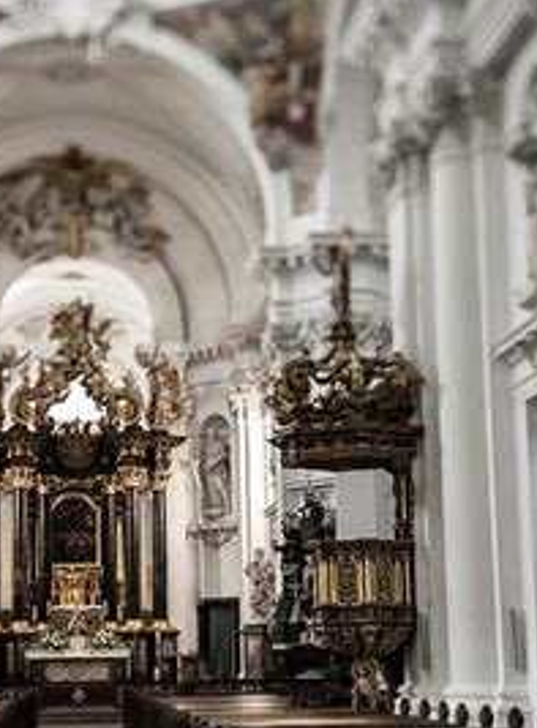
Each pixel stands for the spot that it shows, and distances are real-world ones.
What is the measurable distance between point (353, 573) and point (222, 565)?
14.8 metres

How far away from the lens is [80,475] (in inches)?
1164

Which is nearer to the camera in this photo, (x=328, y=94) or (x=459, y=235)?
(x=459, y=235)

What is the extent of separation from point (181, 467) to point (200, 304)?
11.0ft

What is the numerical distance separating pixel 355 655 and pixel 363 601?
631 mm

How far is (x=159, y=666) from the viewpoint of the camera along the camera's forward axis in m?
27.4

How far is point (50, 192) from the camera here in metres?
29.6

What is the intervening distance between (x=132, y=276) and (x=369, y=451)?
17414 mm

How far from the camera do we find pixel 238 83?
24.7m

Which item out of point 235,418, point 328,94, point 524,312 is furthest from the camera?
point 235,418

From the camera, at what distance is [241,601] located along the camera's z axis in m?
28.2

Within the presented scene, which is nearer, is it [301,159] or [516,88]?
[516,88]

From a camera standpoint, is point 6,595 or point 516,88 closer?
point 516,88

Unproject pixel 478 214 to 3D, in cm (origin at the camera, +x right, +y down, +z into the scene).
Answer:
(190, -136, 1399)

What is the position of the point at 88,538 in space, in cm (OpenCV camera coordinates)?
(-365, 354, 2986)

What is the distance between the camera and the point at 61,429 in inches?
1182

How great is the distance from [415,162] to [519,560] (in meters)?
4.16

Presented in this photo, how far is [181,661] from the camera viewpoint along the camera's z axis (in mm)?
27139

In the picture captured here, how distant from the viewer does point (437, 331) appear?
14351 mm

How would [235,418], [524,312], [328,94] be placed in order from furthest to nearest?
1. [235,418]
2. [328,94]
3. [524,312]

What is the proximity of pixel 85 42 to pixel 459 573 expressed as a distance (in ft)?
47.2

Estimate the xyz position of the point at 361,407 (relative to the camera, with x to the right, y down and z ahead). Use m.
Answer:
(0.87, 0.42, 14.20)

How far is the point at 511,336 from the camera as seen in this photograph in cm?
1299
